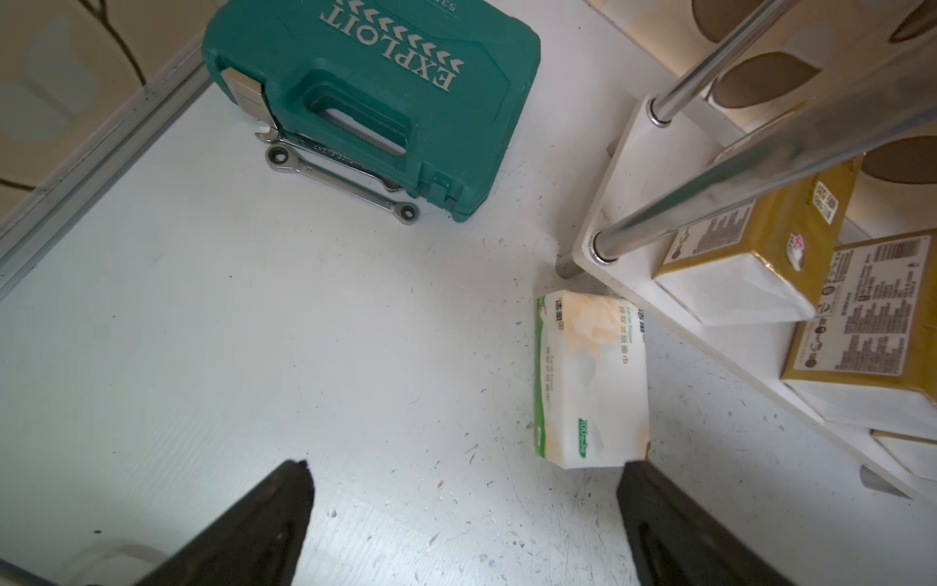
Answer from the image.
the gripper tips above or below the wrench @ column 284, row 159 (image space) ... below
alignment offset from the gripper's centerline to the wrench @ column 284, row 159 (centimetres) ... 16.1 left; 5.5 up
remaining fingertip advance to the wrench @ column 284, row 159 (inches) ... 9.7
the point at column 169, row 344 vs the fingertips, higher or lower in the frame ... higher
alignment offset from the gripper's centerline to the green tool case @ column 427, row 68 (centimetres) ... 3.3 left; 12.2 up
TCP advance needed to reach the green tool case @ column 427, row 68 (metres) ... 0.271
